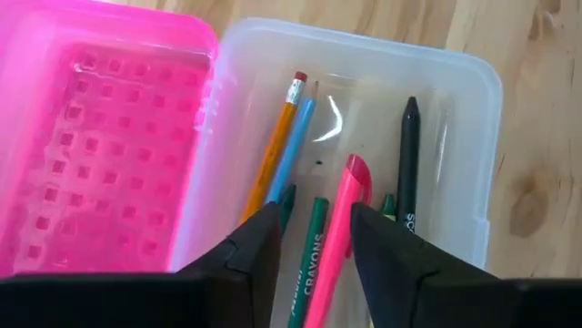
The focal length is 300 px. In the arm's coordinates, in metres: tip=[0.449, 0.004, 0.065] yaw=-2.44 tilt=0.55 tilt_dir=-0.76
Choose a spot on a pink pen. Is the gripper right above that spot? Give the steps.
Pink pen: at (338, 231)
Where the gripper would land: (318, 220)
Gap right in the picture: about 0.012 m
Gap up in the picture: about -0.006 m
Picture right, in the arm's axes = (cos(yaw), sin(yaw)) = (cos(-2.44), sin(-2.44)) = (-0.764, -0.645)
Picture up, in the arm's axes = (-sin(yaw), cos(yaw)) = (0.645, -0.764)
Move = gap right * picture right + gap up * picture up = 0.012 * (-0.764, -0.645) + (-0.006) * (0.645, -0.764) = (-0.013, -0.003) m
New position = tip + move = (0.449, 0.004) + (-0.013, -0.003) = (0.436, 0.001) m
Length of the move = sqrt((-0.013)^2 + (-0.003)^2) = 0.013 m
Lined up (within 0.02 m)? 0.013 < 0.02, so yes
